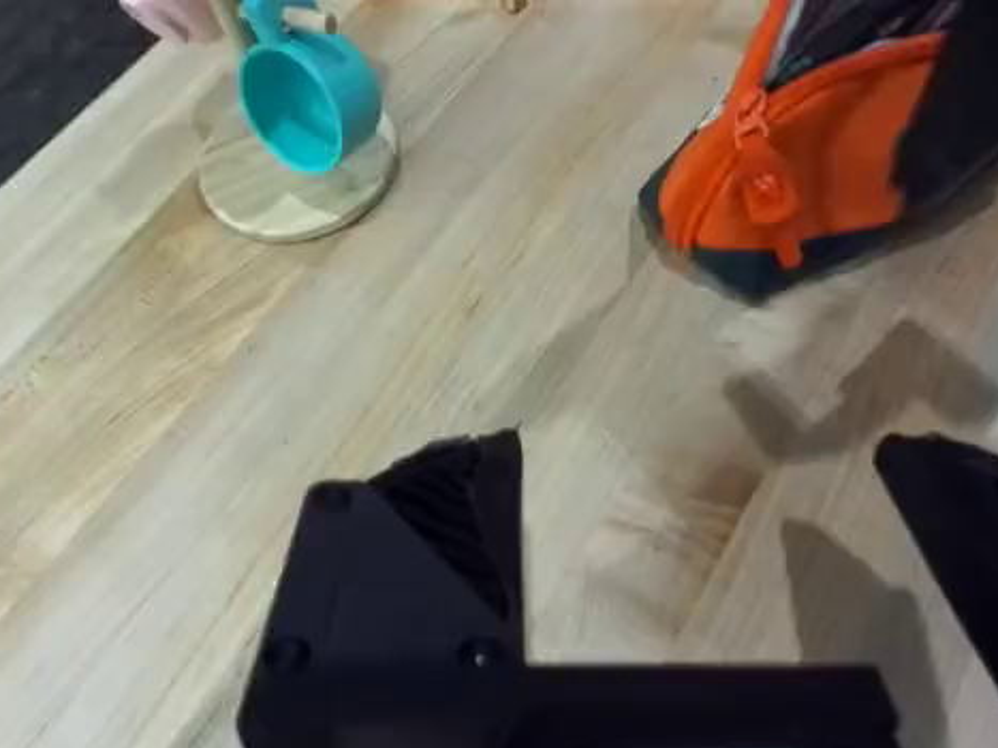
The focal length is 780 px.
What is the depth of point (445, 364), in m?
0.345
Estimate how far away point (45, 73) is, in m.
1.743
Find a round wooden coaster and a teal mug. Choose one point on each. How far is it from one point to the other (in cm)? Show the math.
Round wooden coaster: pixel (276, 204), depth ≈ 38.0 cm
Teal mug: pixel (308, 78), depth ≈ 33.5 cm
Offset across the image ≈ 5.2 cm
Depth offset = 38.0 − 33.5 = 4.5 cm
Distance = √(offset across the image² + depth offset²) = √(5.2² + 4.5²) = 6.9 cm
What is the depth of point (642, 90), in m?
0.403
